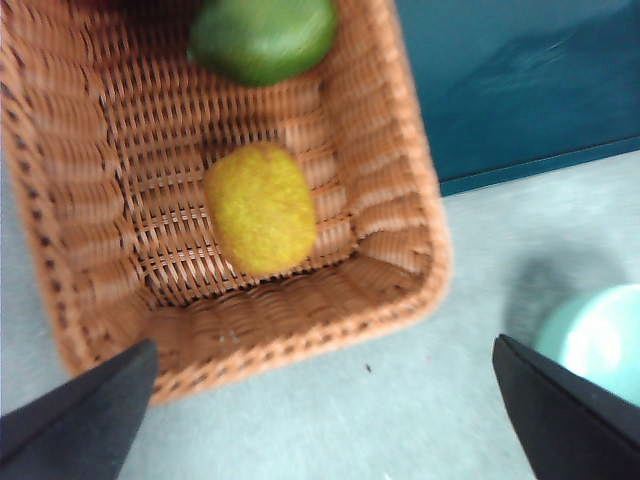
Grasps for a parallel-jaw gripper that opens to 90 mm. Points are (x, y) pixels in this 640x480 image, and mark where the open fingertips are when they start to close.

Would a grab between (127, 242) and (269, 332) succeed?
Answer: No

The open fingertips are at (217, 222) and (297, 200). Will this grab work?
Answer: No

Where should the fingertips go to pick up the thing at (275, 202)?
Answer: [[188, 228], [322, 198]]

